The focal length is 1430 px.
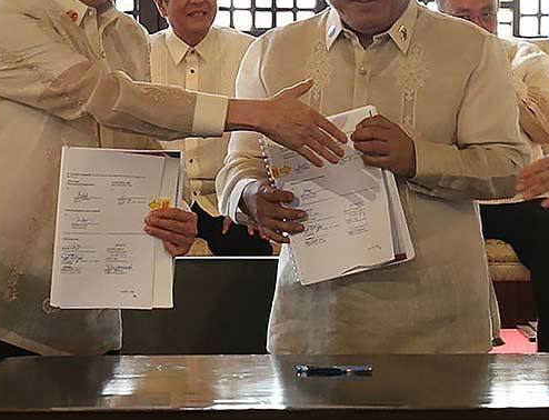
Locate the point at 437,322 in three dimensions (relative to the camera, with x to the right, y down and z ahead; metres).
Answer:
(0.26, 0.18, 2.26)

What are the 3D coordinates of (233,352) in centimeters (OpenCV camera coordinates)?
(-9, 31, 317)

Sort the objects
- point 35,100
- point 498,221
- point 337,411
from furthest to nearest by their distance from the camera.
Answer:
point 498,221 → point 35,100 → point 337,411

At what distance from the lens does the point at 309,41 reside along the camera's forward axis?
235 centimetres

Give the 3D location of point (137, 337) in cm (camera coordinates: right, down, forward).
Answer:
(-29, 27, 310)

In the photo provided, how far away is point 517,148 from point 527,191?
88 millimetres

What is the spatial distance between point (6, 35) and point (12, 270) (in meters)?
0.34

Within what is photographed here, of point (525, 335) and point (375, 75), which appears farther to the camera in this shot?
point (525, 335)

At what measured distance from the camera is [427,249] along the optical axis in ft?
7.45

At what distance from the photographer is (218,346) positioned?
3.12m

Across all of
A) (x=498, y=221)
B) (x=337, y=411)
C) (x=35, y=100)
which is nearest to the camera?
(x=337, y=411)

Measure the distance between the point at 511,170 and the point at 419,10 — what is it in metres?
0.31

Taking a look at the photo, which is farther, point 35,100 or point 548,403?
point 35,100

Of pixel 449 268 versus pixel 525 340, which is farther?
pixel 525 340

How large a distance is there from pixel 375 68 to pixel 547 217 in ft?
6.51

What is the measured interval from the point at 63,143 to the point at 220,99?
0.80 ft

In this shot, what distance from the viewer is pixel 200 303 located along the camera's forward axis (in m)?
3.12

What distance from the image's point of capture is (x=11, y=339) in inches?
82.7

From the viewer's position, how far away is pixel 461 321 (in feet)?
7.45

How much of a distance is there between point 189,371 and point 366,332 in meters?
0.42

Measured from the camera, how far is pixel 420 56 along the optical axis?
7.56 ft

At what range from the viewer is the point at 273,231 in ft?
7.35

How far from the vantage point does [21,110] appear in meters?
2.13
